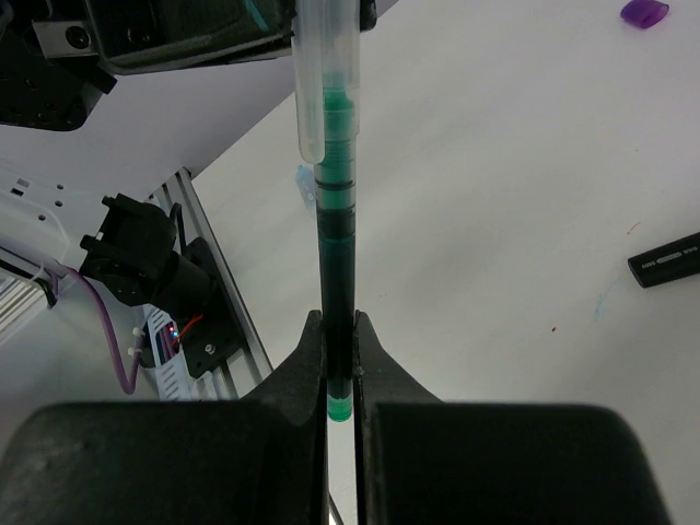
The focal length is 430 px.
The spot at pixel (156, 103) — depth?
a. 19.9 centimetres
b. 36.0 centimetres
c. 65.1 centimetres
c
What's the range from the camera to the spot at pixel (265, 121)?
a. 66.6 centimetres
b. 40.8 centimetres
a
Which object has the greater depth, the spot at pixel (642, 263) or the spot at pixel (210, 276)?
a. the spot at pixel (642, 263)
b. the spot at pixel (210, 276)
b
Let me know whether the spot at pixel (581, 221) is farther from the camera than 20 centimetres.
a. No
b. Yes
b
